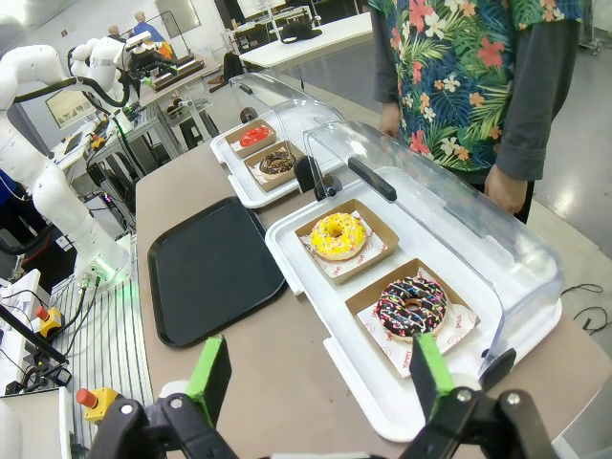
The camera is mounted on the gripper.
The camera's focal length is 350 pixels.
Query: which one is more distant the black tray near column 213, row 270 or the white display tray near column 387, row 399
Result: the black tray
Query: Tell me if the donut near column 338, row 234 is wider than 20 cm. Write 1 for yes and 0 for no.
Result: 0
